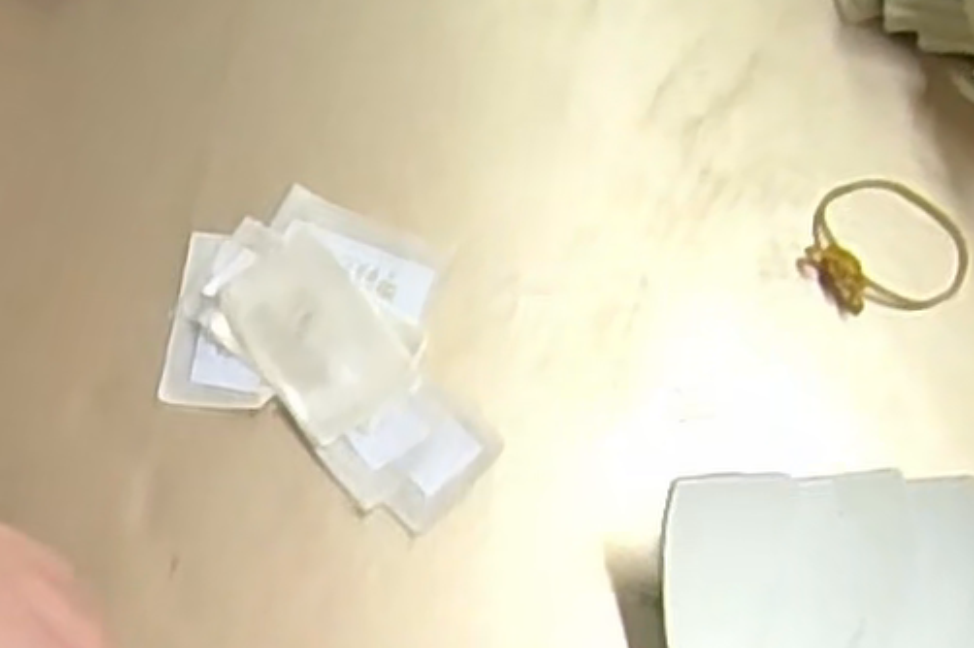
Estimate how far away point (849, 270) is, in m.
0.366
